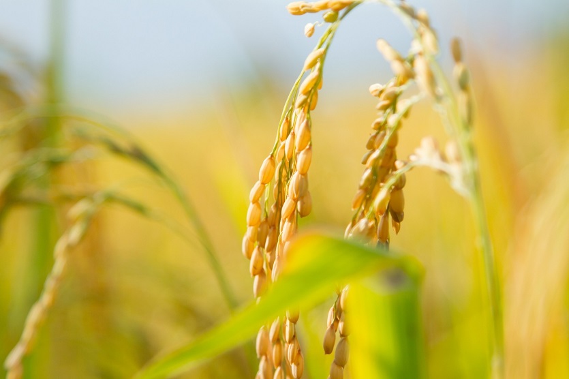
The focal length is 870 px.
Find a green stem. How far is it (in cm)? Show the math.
Location: (204, 240)
Opposite edges: (164, 174), (236, 306)
Apparent size = sqrt((236 - 164)^2 + (306 - 174)^2) = 150 px
True size: about 5.3 cm
Distance = focal length * true size / apparent size = 870 * 5.3 / 150 = 30.7 cm
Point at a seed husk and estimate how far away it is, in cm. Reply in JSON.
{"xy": [424, 76], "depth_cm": 16.7}
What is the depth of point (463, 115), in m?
0.167
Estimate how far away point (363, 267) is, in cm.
15.0
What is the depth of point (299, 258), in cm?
14.9
